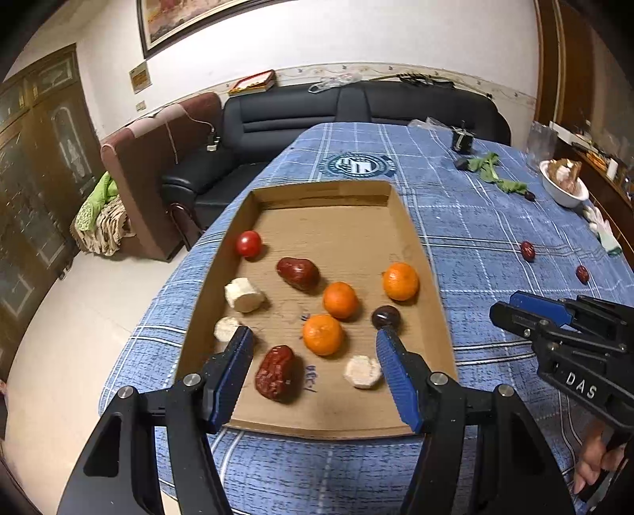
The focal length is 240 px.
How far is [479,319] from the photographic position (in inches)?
7.93

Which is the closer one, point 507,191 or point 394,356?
point 394,356

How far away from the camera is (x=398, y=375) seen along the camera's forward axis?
0.085 m

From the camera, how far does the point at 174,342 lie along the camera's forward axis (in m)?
0.205

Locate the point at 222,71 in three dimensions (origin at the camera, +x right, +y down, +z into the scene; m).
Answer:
(-0.709, -1.484, 1.313)

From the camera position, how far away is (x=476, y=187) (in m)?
0.368

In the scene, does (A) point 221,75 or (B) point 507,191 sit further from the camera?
(A) point 221,75

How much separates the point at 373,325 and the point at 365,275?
0.207 ft

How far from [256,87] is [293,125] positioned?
0.399 m

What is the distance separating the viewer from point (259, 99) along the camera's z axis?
4.145 ft

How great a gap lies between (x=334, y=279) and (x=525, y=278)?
0.249 meters

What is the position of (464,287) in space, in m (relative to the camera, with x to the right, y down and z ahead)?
(0.163, 0.023, 0.230)

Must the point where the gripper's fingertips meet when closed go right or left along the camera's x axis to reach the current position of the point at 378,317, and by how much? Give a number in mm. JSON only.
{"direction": "right", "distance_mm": 53}

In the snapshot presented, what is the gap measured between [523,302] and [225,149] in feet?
5.470

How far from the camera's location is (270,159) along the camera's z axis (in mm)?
1410

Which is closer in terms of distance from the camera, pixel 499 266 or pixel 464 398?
pixel 464 398

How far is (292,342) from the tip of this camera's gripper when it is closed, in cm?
8.3

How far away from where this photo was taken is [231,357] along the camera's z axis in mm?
90

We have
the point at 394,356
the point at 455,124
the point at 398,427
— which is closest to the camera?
the point at 394,356

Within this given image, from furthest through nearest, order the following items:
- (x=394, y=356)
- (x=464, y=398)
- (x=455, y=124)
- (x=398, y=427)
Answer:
(x=455, y=124), (x=398, y=427), (x=394, y=356), (x=464, y=398)

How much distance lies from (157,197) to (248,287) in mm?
1425

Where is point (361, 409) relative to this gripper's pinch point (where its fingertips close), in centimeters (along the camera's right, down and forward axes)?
(3.5, 7.4, 2.9)

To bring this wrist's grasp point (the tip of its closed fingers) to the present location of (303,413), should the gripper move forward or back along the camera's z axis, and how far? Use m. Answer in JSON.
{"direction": "forward", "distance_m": 0.030}

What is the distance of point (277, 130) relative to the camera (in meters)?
1.331

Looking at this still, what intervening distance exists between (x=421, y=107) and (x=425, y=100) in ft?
0.181

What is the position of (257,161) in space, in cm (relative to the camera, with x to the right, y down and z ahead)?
(-37.7, -67.8, 143.9)

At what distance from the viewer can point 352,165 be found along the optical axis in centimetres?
45.0
